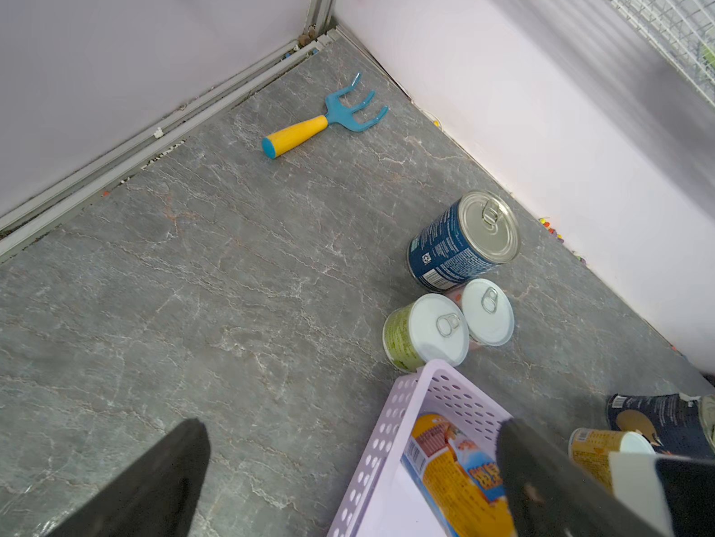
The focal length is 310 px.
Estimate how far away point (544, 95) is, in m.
0.460
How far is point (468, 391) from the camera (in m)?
0.291
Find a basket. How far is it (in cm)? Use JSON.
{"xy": [438, 391], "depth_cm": 31.3}
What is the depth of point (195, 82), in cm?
41.7
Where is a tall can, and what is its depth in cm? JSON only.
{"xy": [468, 241], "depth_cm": 31.8}
